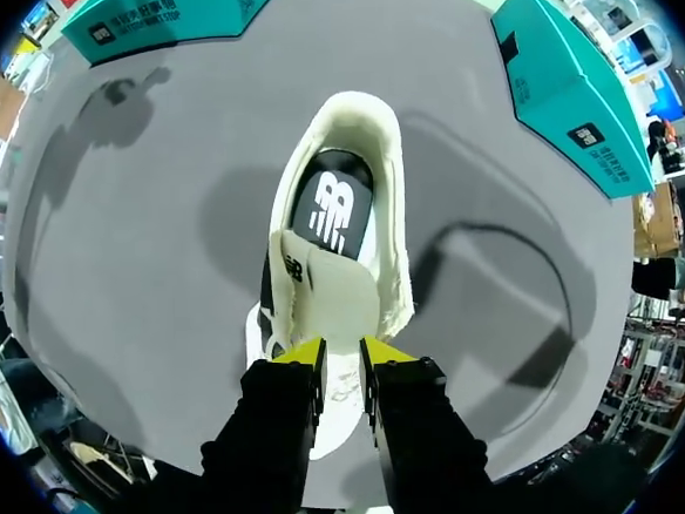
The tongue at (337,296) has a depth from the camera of 0.12 meters.
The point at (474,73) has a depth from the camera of 0.25 meters.
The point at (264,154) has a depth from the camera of 0.22 meters.
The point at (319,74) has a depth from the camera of 0.22 meters.
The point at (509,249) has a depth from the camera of 0.25 meters.
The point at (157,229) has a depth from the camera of 0.20 meters.
